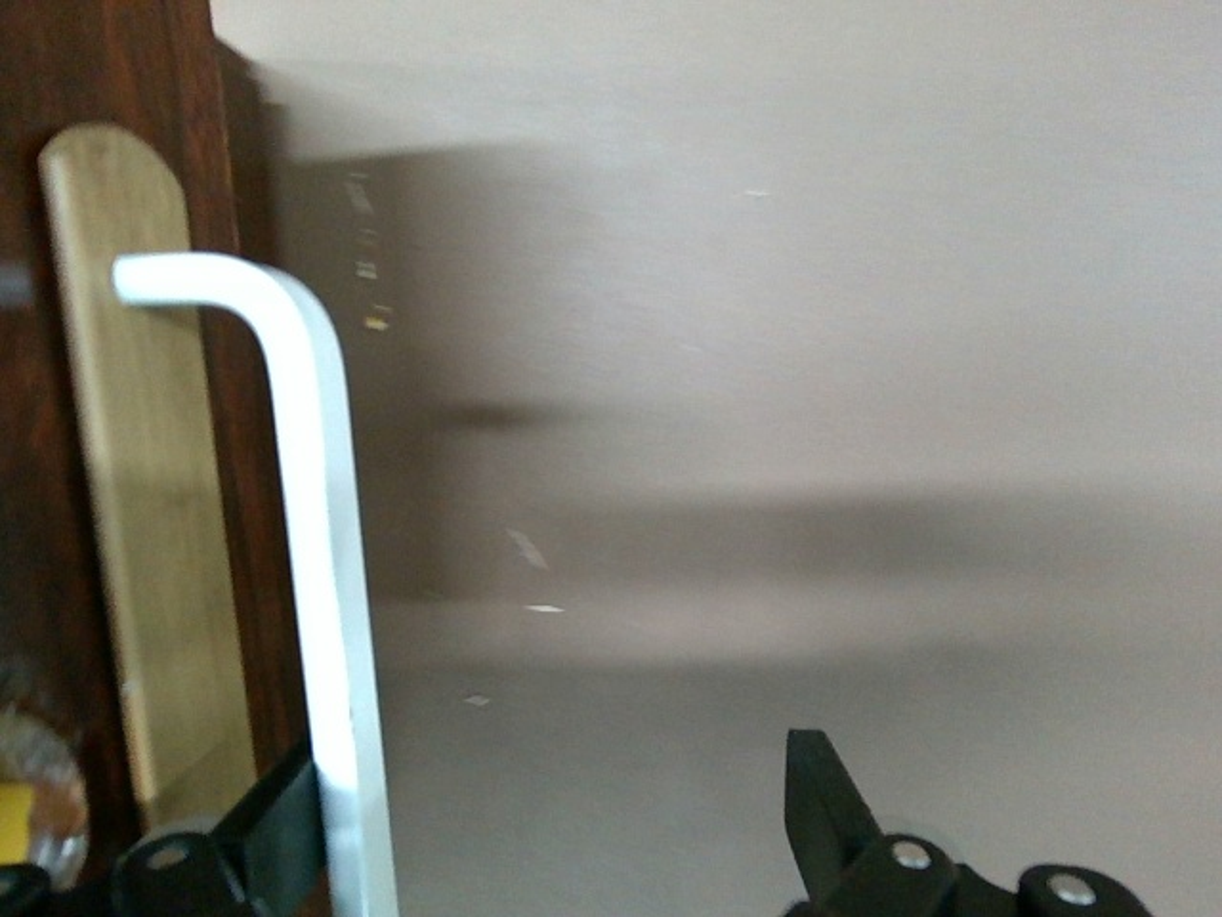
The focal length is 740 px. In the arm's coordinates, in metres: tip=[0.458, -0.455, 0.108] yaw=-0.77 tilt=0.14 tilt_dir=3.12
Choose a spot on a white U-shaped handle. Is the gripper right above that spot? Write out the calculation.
White U-shaped handle: at (291, 323)
Spot straight below the gripper: (618, 583)
Gap right in the picture ≈ -0.037 m
Gap up in the picture ≈ 0.093 m
Picture right, in the arm's axes = (cos(yaw), sin(yaw)) = (cos(-0.77), sin(-0.77)) = (0.718, -0.696)
Picture up, in the arm's axes = (-sin(yaw), cos(yaw)) = (0.696, 0.718)
Move = gap right * picture right + gap up * picture up = -0.037 * (0.718, -0.696) + 0.093 * (0.696, 0.718) = (0.038, 0.093) m
Target = tip + move = (0.458, -0.455) + (0.038, 0.093) = (0.496, -0.362) m
Length of the move = sqrt(0.038^2 + 0.093^2) = 0.100 m
Lined up (within 0.02 m)? 0.100 >= 0.02, so no
